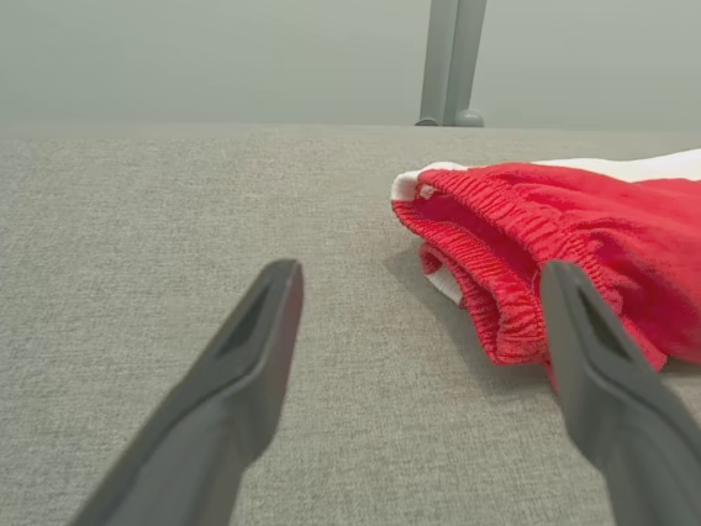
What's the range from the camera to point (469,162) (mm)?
374 mm, roughly.

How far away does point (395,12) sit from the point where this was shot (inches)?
Roughly 26.9 in.

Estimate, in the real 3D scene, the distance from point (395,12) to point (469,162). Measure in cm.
Close to 38.3 cm.

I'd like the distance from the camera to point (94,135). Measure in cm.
It's 39.1 cm away.

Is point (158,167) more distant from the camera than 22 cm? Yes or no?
yes

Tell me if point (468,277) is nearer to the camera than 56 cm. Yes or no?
yes

